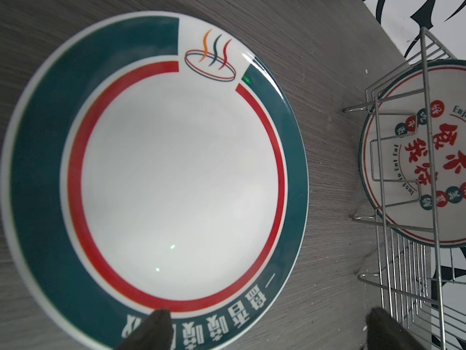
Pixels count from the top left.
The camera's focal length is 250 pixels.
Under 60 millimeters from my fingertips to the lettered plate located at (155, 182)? Nope.
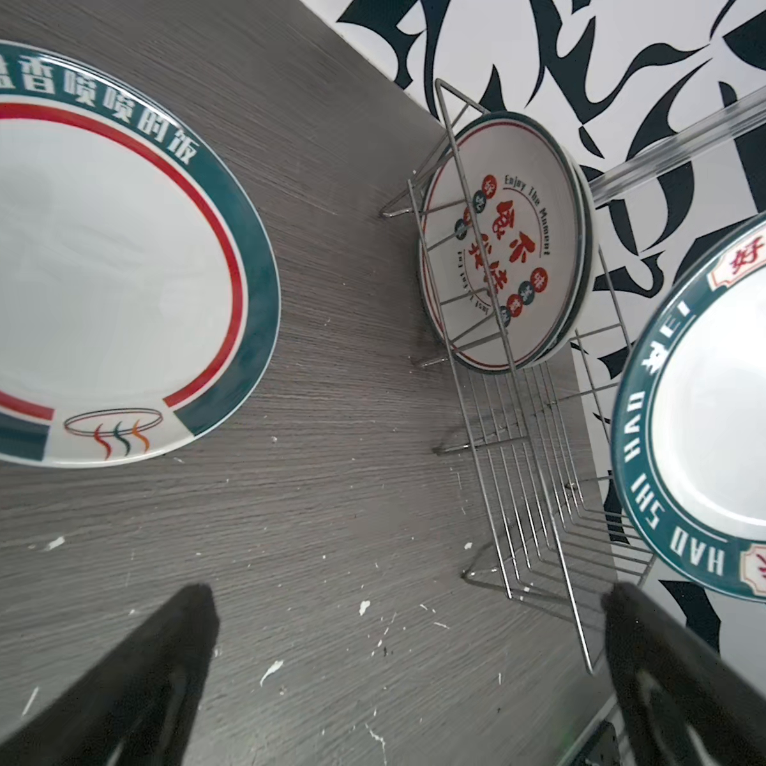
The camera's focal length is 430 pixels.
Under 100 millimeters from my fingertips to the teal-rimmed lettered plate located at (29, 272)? Nope.
